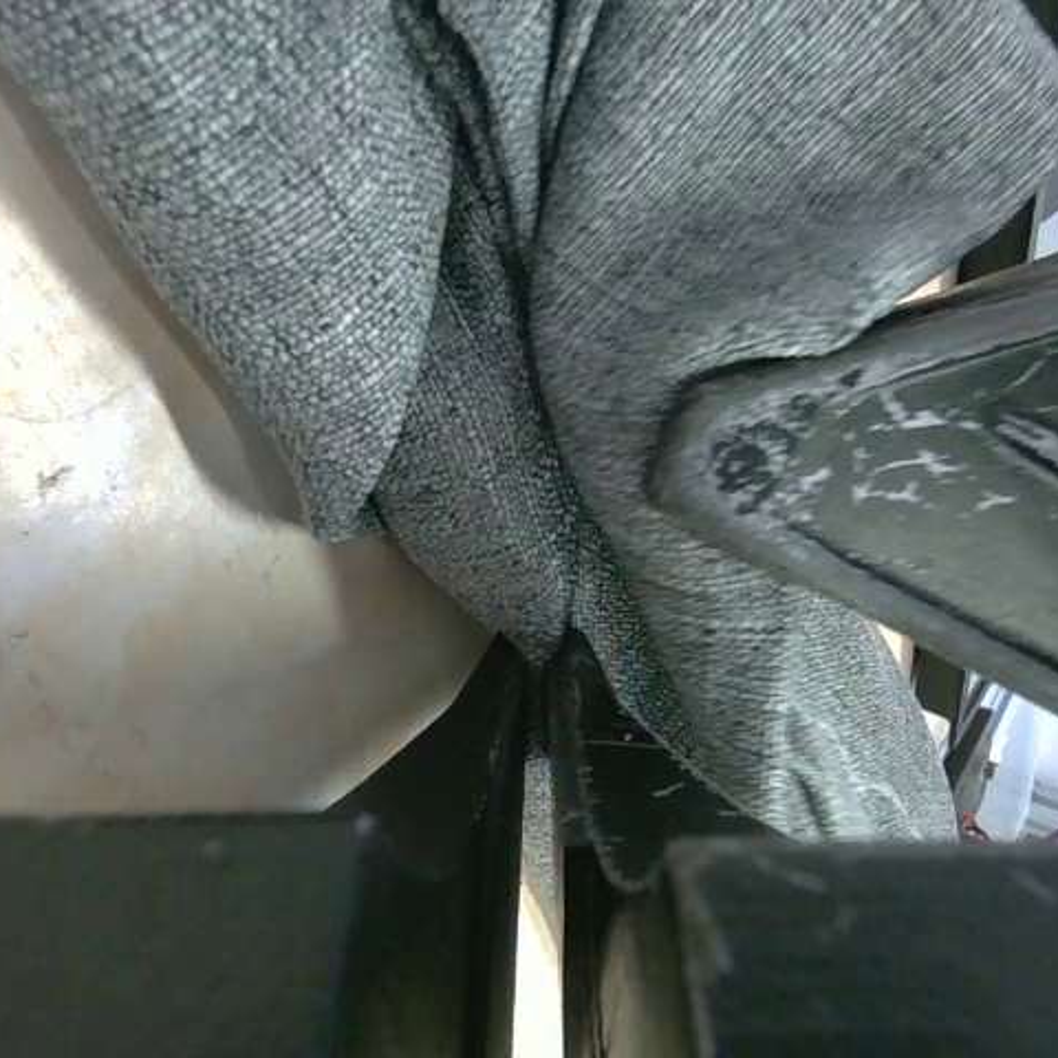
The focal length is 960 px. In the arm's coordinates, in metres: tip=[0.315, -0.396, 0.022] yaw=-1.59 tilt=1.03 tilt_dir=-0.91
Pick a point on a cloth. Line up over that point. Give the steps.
Cloth: at (318, 245)
Where the gripper would land: (538, 652)
Error right in the image ~ -0.055 m
Error up in the image ~ 0.061 m
Image right, in the arm's axes = (cos(yaw), sin(yaw)) = (cos(-1.59), sin(-1.59)) = (-0.019, -1.000)
Image up, in the arm's axes = (-sin(yaw), cos(yaw)) = (1.000, -0.019)
Move = error right * image right + error up * image up = -0.055 * (-0.019, -1.000) + 0.061 * (1.000, -0.019) = (0.062, 0.054) m
Goal = tip + move = (0.315, -0.396) + (0.062, 0.054) = (0.377, -0.342) m
Length of the move = sqrt(0.062**2 + 0.054**2) = 0.082 m
Lined up already (within 0.02 m)? 0.082 >= 0.02, so no
